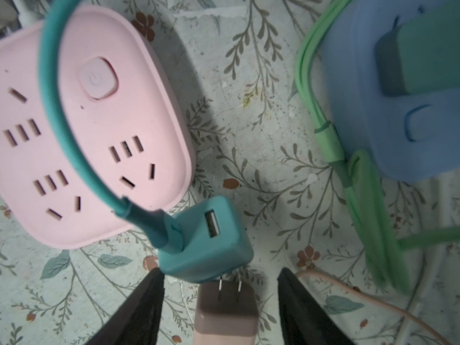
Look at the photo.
sideways move to the pink-brown plug located at <224, 311> (meters; positive means right) = 0.003
required lateral move for the green plug located at <448, 45> = right
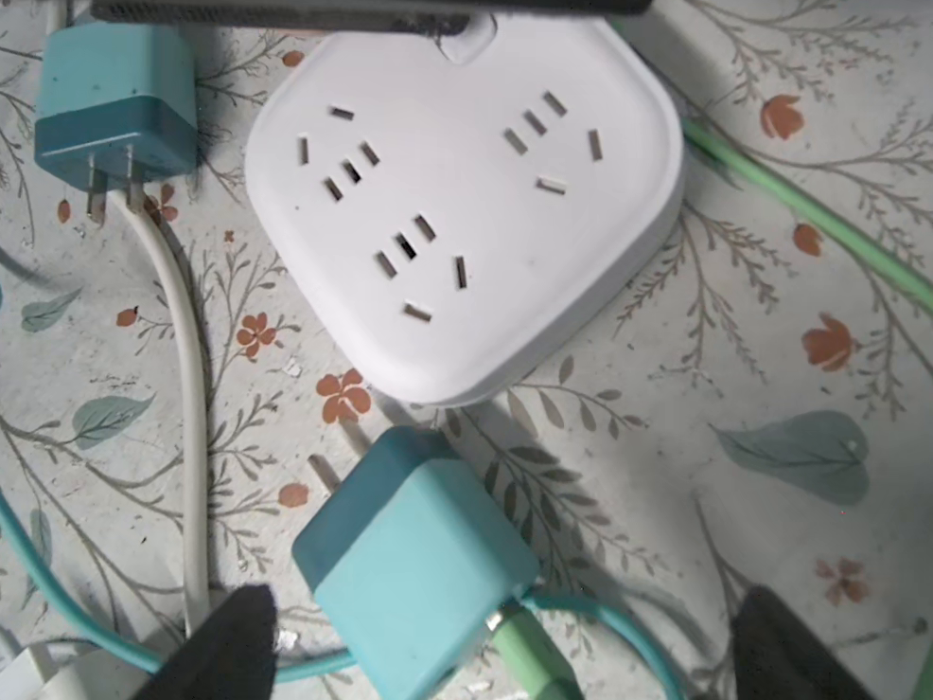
sideways move to the white socket located at <462, 217> (meters; use signs: + is right) = -0.008
required lateral move for the teal plug located at <414, 582> = left
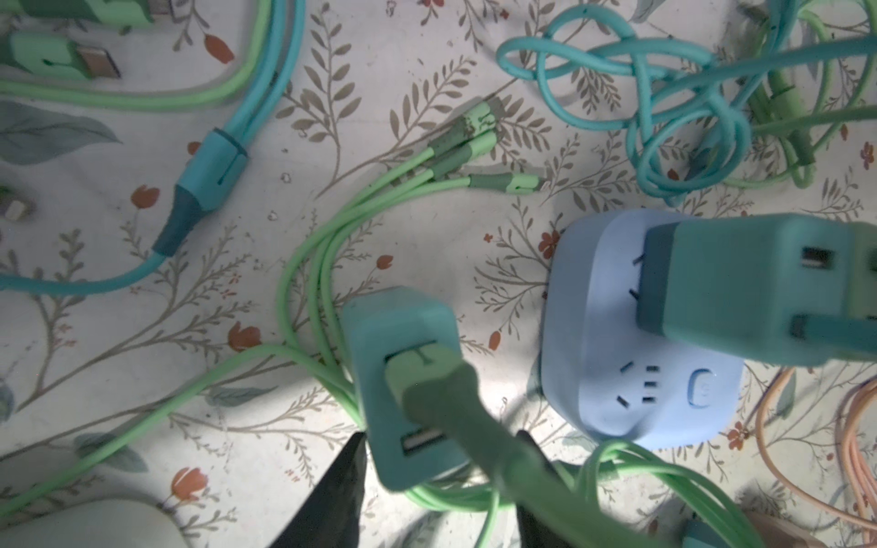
sideways move to the blue socket located at <617, 379> (meters; positive means right) = 0.075
